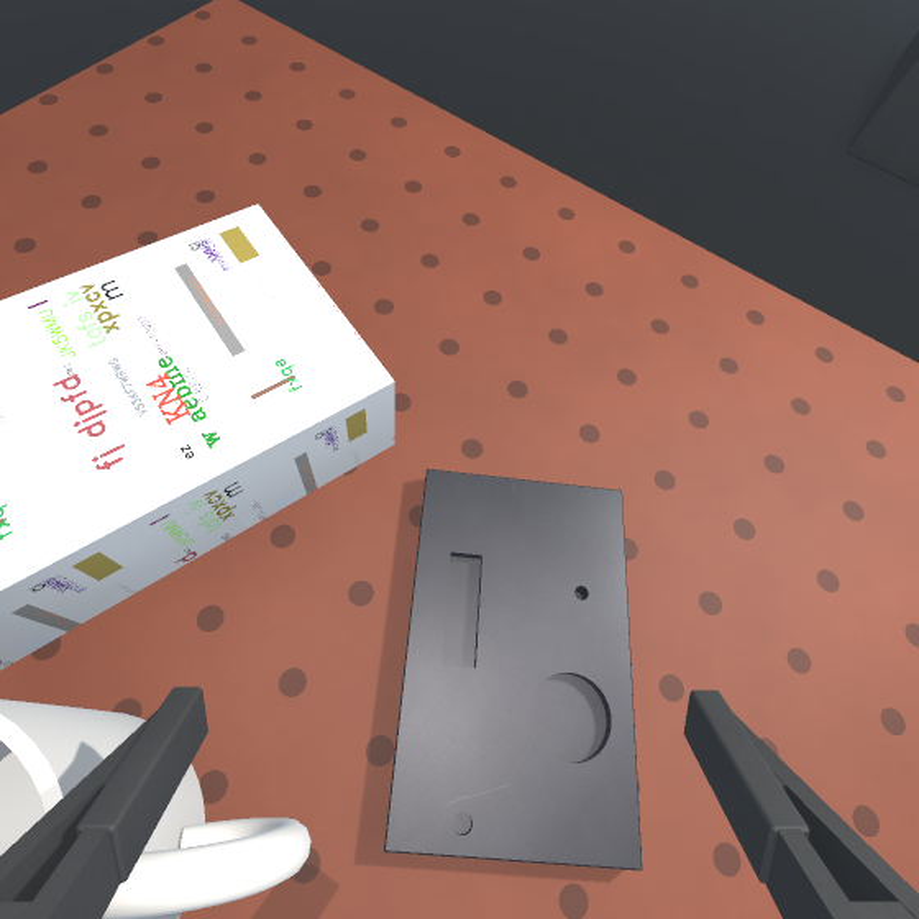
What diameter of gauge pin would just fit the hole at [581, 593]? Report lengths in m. Approx. 0.005 meters
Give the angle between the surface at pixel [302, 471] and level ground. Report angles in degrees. Approx. 90°
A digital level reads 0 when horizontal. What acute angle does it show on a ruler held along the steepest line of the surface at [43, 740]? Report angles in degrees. Approx. 89°
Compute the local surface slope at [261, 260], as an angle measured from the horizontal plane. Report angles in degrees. Approx. 0°
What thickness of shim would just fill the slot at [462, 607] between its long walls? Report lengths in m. Approx. 0.011 meters
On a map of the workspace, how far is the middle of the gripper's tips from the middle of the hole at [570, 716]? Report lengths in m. Approx. 0.044 meters
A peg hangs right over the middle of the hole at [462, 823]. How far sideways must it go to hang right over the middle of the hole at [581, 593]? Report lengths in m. Approx. 0.078 meters
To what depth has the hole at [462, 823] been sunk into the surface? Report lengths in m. Approx. 0.003 meters
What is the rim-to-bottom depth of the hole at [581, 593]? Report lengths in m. Approx. 0.008 meters
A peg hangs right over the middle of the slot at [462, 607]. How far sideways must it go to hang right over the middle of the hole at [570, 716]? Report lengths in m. Approx. 0.047 meters
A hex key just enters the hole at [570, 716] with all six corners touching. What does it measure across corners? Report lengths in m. Approx. 0.026 meters
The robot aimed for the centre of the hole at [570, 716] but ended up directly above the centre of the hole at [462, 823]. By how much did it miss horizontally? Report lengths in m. Approx. 0.044 meters
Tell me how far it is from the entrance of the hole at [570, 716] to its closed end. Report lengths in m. Approx. 0.005 meters
